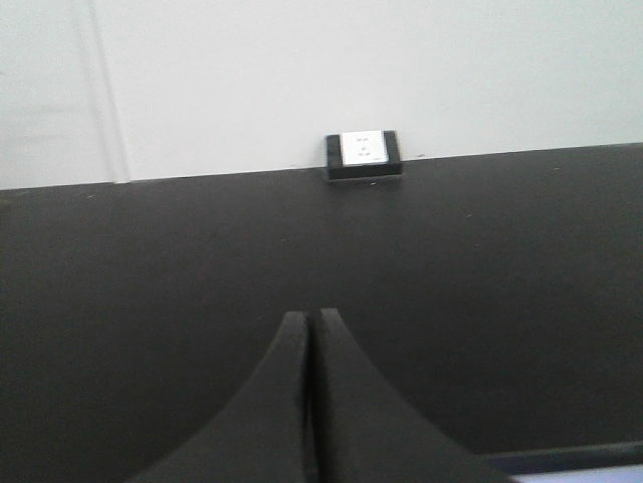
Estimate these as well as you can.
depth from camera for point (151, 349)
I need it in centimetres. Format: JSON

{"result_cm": 52.1}

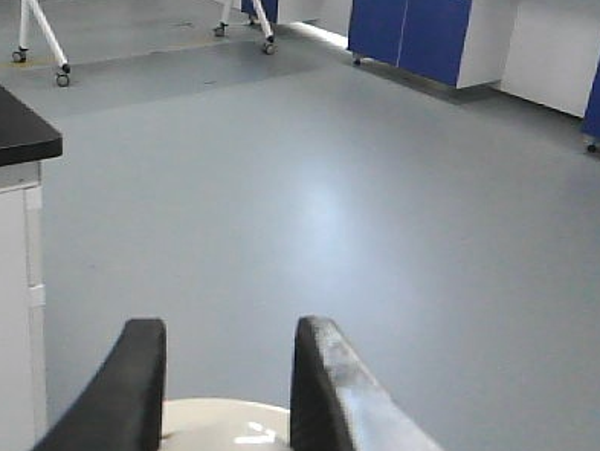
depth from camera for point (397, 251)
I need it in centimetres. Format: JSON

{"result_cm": 235.0}

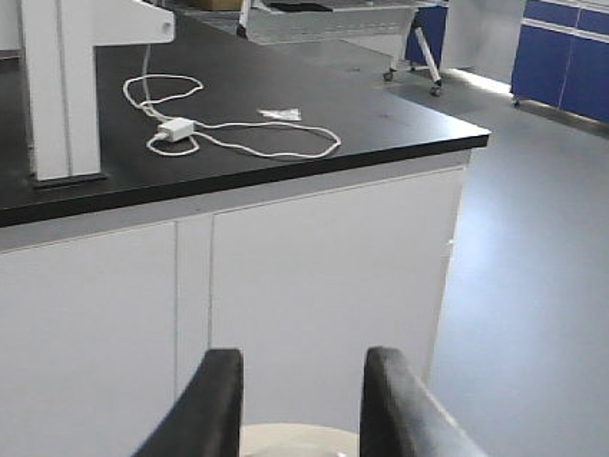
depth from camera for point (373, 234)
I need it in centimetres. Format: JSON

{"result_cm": 122.2}

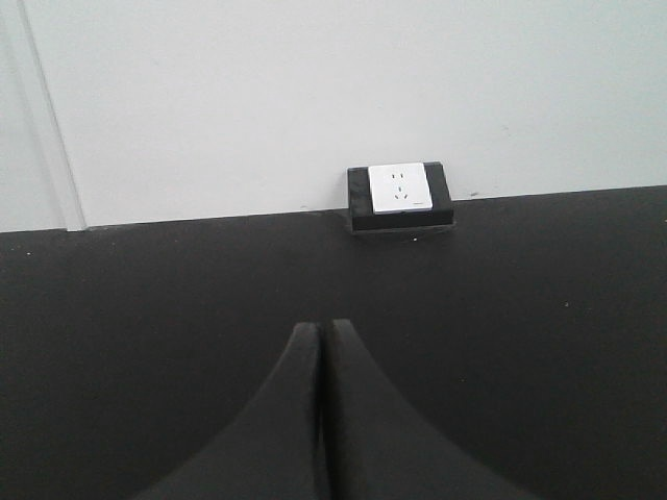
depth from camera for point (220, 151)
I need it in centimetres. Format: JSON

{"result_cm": 78.4}

